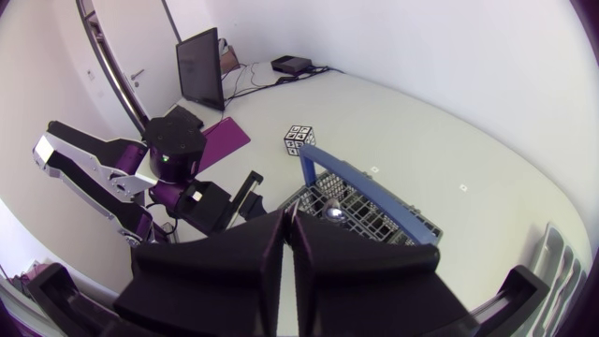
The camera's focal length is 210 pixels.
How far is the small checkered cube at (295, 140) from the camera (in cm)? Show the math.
Physical span ≈ 8.3 cm
Edges: (284, 140), (314, 140)
Span in the image = 314 − 284 = 30 px
Depth = focal length × physical span / span in the image = 210 × 8.3 / 30 = 58.1 cm
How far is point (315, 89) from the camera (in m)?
0.861
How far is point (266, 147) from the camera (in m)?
0.655
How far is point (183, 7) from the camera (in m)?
1.725
